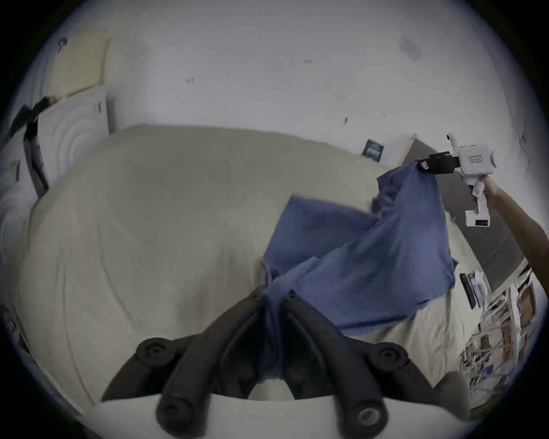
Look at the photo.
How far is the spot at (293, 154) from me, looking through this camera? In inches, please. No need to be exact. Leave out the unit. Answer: 23
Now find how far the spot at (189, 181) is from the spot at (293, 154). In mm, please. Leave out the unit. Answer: 409
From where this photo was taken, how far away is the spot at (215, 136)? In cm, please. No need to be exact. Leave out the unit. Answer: 62
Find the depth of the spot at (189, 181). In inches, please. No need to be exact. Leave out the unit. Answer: 13
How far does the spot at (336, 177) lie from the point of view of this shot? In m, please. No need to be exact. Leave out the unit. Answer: 0.52
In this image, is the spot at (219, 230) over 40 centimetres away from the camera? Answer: nope
